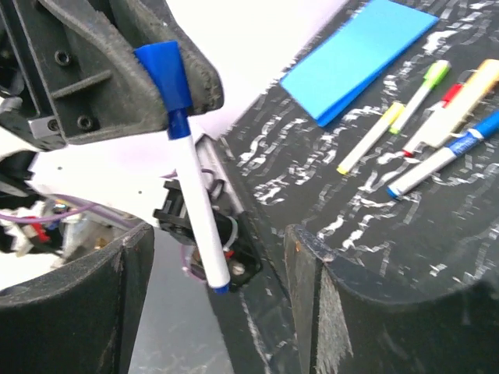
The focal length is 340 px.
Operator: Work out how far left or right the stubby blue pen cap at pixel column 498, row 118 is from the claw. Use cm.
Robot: right by 29.1
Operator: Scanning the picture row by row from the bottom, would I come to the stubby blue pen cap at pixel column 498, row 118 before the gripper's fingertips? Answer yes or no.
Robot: No
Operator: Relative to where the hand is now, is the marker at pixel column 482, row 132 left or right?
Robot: right
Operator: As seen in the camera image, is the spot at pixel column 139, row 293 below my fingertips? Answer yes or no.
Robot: Yes
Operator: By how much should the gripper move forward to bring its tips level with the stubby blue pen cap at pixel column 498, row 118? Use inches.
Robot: 8.0
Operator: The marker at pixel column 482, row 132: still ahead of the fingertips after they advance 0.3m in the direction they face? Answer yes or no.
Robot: No
